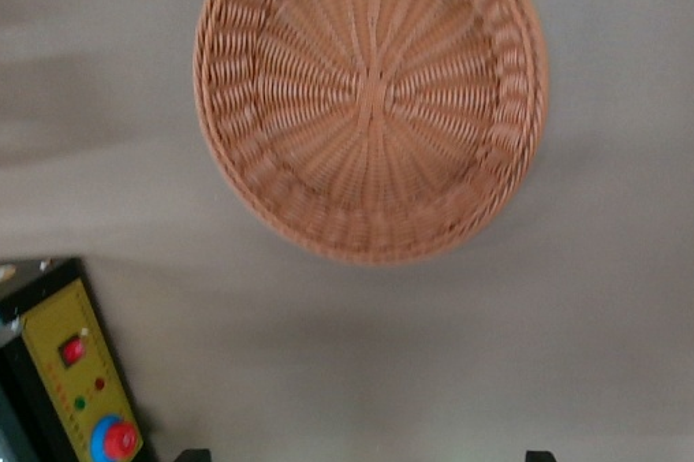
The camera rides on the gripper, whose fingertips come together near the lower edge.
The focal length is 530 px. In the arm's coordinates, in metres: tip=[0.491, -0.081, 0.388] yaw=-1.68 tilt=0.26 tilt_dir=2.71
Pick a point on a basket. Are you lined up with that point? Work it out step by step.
Basket: pixel (373, 84)
Spot straight below the gripper: (428, 187)
Gap right in the image ≈ -0.050 m
Gap up in the image ≈ 0.093 m
Image right, in the arm's axes = (cos(yaw), sin(yaw)) = (cos(-1.68), sin(-1.68)) = (-0.109, -0.994)
Image up, in the arm's axes = (-sin(yaw), cos(yaw)) = (0.994, -0.109)
Move = gap right × image right + gap up × image up = -0.050 × (-0.109, -0.994) + 0.093 × (0.994, -0.109) = (0.098, 0.040) m
New position = tip + move = (0.491, -0.081) + (0.098, 0.040) = (0.589, -0.041) m
Length of the move = √(0.098² + 0.040²) = 0.106 m
Lined up (within 0.02 m)? 0.106 ≥ 0.02, so no
